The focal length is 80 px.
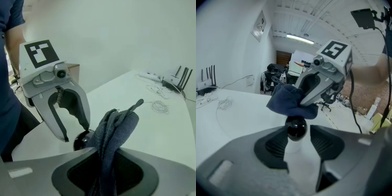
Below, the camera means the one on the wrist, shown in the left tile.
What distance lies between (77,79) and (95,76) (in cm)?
49.4

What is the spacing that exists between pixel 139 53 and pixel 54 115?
38.44 inches

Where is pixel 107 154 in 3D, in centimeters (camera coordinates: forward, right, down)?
(8.2, 1.1, 6.8)

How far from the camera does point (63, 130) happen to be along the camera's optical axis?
0.118 meters

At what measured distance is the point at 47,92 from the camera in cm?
14.1

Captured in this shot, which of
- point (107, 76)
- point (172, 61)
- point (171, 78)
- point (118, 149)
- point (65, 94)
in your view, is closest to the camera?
point (118, 149)

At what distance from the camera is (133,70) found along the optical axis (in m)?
0.887

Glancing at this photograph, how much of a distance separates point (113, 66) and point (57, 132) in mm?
1071

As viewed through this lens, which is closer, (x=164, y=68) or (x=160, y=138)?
(x=160, y=138)

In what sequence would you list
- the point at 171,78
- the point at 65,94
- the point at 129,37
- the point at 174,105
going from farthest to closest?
the point at 129,37, the point at 171,78, the point at 174,105, the point at 65,94

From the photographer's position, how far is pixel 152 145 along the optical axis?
0.198m

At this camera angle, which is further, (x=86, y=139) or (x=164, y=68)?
(x=164, y=68)

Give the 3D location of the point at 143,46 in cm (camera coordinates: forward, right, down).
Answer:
(70.1, 45.9, -56.5)

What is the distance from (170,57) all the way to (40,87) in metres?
1.007

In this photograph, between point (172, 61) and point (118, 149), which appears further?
point (172, 61)

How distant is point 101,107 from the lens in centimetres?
37.0

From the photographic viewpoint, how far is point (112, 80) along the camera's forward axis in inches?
25.25

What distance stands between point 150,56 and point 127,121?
92.5 cm

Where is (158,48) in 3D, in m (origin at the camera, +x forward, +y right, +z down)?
(0.617, 0.581, -0.525)

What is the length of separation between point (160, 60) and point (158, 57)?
0.037 meters

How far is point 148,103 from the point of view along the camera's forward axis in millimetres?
378

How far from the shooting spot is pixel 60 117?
0.328 meters

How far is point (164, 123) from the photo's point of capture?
0.859ft
